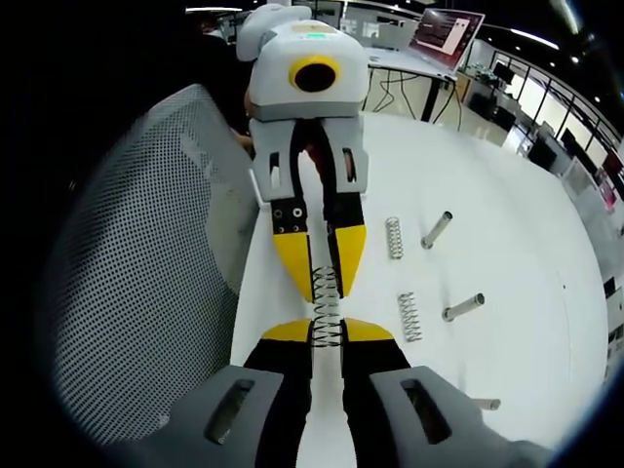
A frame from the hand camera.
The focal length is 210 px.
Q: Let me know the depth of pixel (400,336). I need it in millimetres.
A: approximately 173 millimetres
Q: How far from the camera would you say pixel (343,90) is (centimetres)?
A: approximately 10.5 centimetres
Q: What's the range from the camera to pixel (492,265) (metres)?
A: approximately 0.218 metres
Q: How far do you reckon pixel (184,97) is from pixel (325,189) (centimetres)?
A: approximately 18.2 centimetres
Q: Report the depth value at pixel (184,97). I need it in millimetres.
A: approximately 149 millimetres
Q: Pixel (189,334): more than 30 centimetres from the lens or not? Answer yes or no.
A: no
